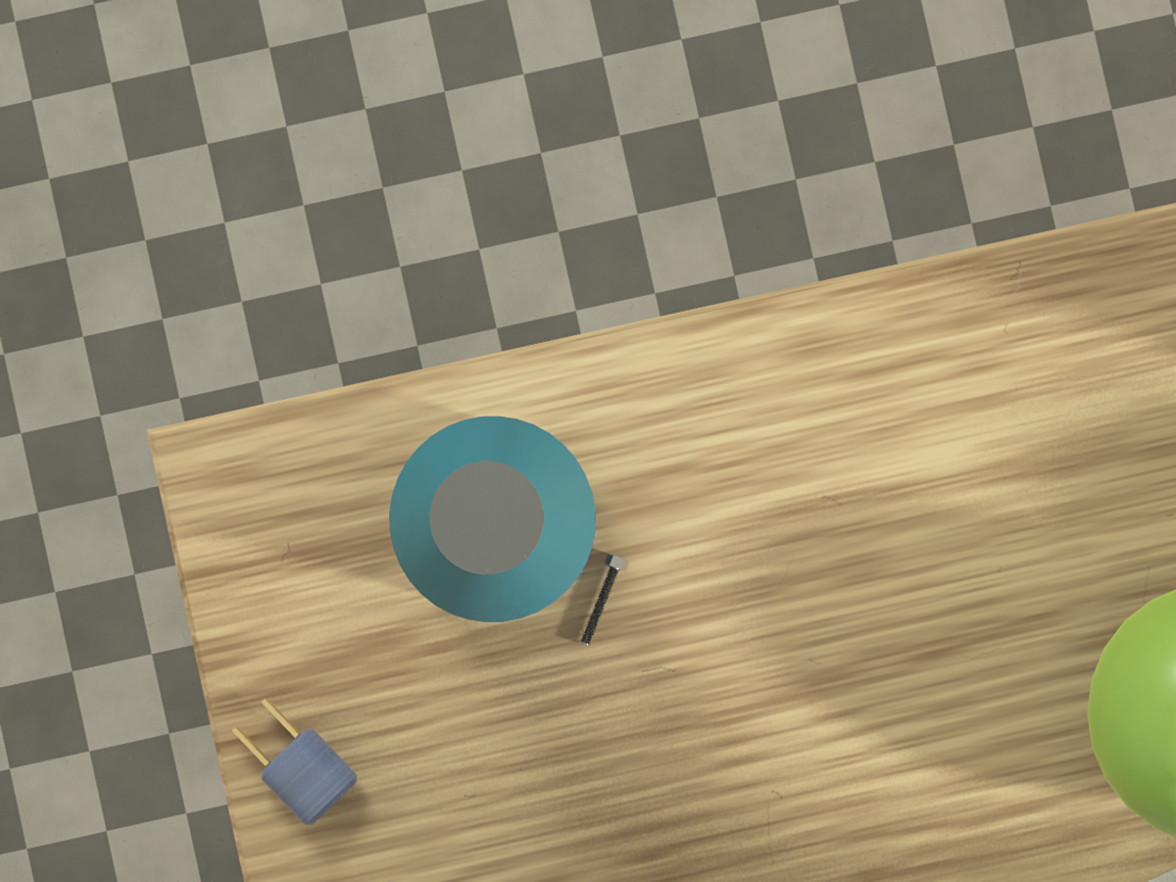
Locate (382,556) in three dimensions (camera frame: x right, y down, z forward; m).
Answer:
(-0.065, 0.036, 0.970)

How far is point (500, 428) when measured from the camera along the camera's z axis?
2.801 ft

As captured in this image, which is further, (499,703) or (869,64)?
(869,64)

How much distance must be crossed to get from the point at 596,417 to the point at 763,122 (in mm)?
910

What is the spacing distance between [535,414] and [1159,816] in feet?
0.751

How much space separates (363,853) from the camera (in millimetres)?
967

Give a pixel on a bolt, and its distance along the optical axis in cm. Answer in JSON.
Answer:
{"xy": [604, 595], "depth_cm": 96.5}

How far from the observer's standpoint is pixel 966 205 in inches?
73.00

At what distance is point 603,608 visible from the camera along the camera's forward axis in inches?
38.03

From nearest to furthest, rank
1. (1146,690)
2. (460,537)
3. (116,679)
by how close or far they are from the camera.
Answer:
(460,537) → (1146,690) → (116,679)

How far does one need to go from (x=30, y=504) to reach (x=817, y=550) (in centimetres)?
96.9

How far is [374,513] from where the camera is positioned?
97.0 centimetres

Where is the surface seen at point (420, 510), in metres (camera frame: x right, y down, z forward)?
(-0.046, 0.019, 0.841)

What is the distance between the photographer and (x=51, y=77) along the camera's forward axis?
185.8cm

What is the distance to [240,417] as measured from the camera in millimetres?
971

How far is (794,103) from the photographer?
1856 millimetres

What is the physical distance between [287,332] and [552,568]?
1.025m

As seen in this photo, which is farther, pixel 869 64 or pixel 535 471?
pixel 869 64
